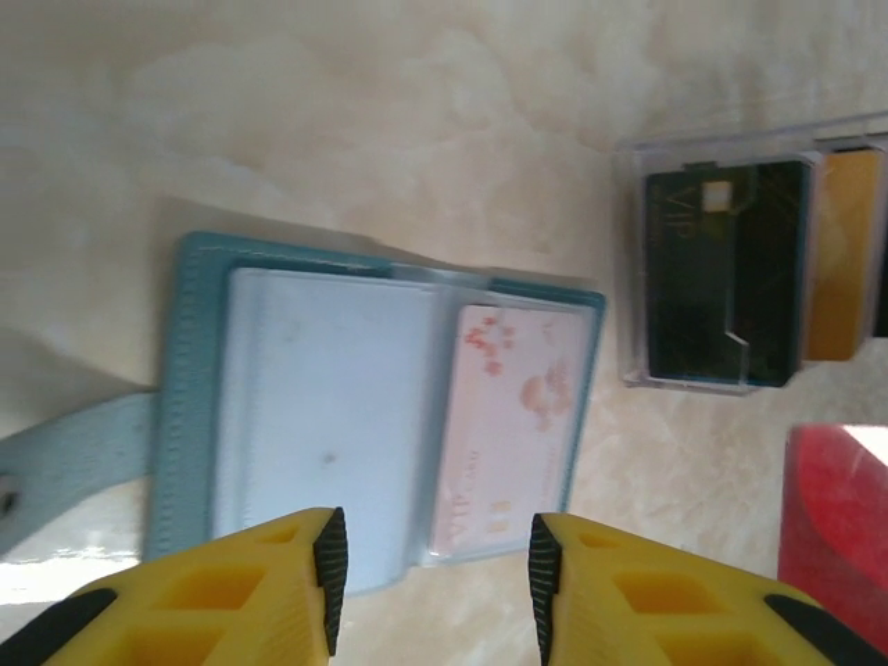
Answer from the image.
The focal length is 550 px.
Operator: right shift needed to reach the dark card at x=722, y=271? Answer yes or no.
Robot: Yes.
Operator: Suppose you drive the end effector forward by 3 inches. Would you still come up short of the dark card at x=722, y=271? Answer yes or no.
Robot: Yes.
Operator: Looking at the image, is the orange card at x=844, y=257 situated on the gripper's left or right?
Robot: right
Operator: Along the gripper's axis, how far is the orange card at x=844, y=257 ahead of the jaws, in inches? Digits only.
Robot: 5.7
